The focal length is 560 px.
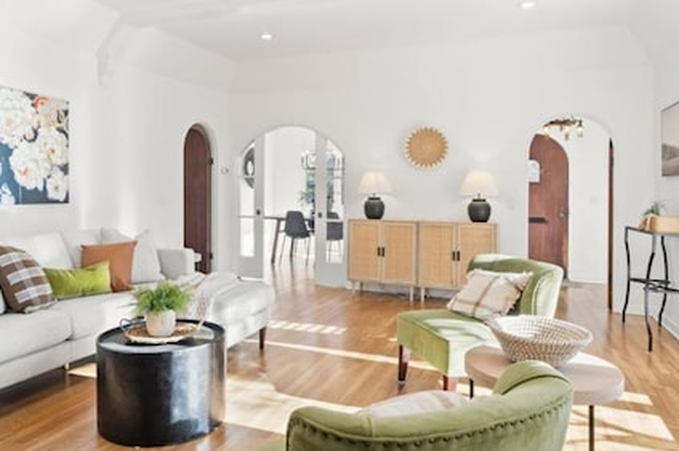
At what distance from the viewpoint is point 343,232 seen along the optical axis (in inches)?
273

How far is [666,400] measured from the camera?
3.44 m

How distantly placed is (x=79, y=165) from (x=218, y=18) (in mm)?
1861

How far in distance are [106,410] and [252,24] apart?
3932mm

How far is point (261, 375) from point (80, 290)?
4.39ft

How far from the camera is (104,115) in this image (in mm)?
5130

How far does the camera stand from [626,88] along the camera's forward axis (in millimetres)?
5787

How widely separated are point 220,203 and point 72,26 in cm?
305

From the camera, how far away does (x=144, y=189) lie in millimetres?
5726

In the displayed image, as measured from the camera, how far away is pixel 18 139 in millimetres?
4163

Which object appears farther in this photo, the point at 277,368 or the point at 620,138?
the point at 620,138

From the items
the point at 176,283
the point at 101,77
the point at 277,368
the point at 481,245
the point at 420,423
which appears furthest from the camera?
the point at 481,245

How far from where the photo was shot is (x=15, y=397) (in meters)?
3.15

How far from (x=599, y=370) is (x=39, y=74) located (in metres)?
4.42

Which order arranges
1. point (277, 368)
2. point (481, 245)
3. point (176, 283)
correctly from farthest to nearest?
point (481, 245) > point (277, 368) > point (176, 283)

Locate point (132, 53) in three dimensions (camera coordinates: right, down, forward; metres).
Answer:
(-2.06, -1.71, 5.38)

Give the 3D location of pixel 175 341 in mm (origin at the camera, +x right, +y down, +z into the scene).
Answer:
(-816, 572, 2769)

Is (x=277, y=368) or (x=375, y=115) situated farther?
(x=375, y=115)

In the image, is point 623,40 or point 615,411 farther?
point 623,40

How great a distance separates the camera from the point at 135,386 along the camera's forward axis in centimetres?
260

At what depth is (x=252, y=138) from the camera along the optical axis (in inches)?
284

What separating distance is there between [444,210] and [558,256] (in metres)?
2.36

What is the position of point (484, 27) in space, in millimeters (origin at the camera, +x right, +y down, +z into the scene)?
(1418, -1956, 5606)
